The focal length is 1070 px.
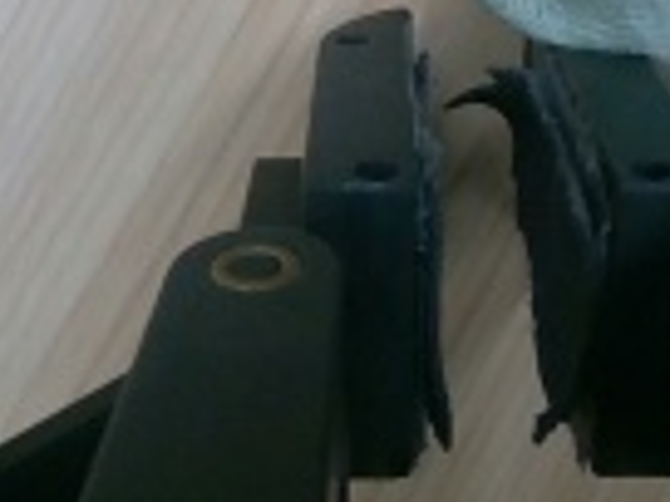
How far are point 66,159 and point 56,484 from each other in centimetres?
4.6

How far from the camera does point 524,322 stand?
0.111 metres

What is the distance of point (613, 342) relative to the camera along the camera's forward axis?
0.254ft

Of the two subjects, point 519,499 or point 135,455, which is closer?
point 135,455

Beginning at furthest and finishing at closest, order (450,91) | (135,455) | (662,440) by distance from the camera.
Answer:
(450,91)
(662,440)
(135,455)

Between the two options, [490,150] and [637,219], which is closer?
[637,219]

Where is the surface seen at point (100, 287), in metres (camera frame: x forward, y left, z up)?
(0.111, 0.024, -0.003)

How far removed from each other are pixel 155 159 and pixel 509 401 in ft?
0.145

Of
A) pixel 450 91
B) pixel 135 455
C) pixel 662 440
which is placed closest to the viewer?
pixel 135 455

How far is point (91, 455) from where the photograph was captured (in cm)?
7.3

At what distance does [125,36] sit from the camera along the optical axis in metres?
0.107

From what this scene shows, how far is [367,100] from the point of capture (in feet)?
0.278

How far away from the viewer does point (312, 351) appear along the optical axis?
0.219 ft

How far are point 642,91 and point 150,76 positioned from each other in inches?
1.99

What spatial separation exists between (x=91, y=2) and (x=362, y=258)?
0.154 ft

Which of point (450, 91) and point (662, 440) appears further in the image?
point (450, 91)

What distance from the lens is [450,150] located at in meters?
0.109

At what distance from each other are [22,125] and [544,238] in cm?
5.5

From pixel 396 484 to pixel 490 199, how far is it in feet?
0.103

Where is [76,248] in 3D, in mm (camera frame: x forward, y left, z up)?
(111, 26, 1)

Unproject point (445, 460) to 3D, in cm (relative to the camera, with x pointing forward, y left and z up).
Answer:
(11.4, -1.2, -2.1)

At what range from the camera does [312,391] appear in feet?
0.209

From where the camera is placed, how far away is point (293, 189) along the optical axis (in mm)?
89
